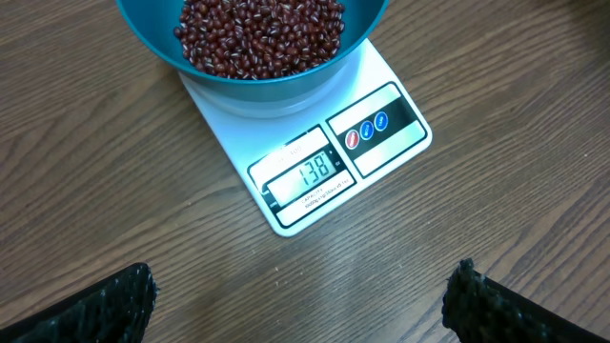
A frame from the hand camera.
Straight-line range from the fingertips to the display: 14.9 cm.
